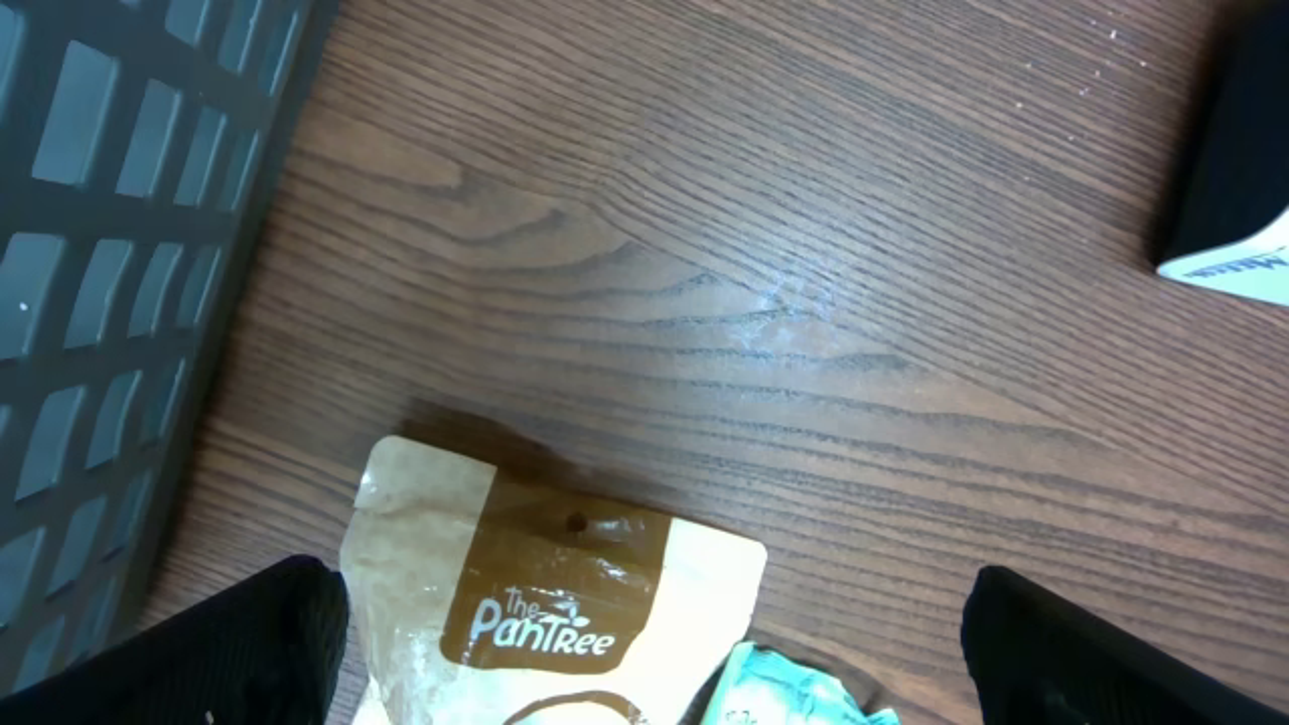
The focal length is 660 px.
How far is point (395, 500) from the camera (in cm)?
22.9
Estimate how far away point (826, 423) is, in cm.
26.1
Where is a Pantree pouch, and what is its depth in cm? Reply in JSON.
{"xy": [552, 603], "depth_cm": 22.8}
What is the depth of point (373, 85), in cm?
23.8
